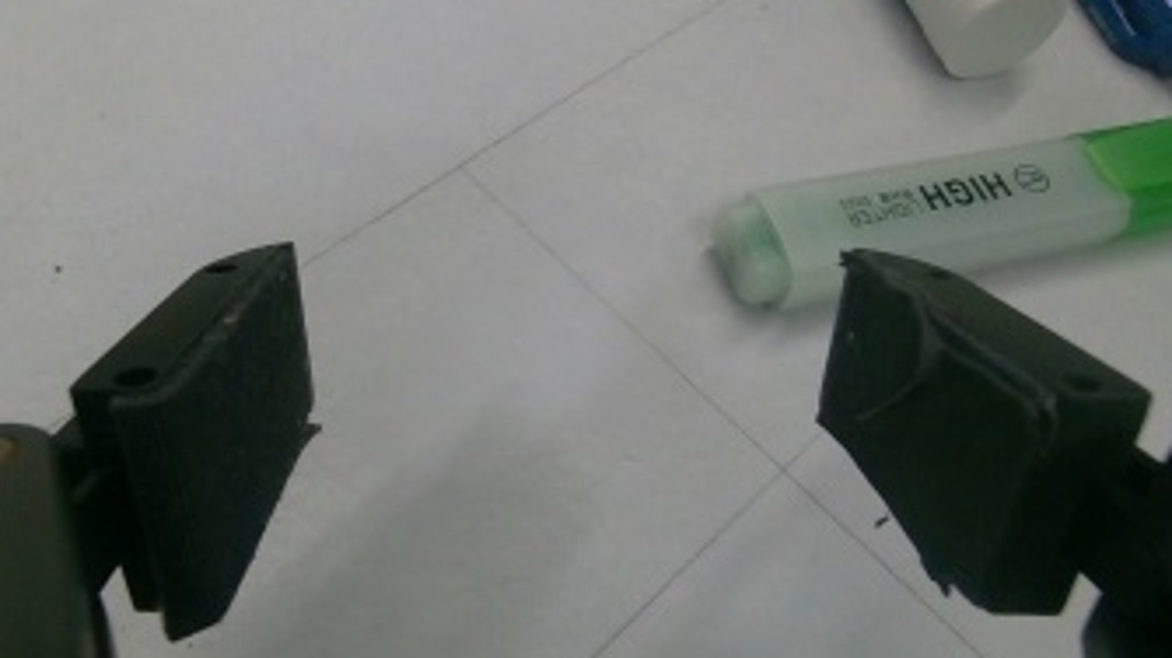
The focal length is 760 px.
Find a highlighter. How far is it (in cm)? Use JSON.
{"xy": [984, 204], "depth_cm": 14.9}
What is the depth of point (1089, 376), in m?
0.07
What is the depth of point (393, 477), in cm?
13.6
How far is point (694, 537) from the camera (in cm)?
13.2
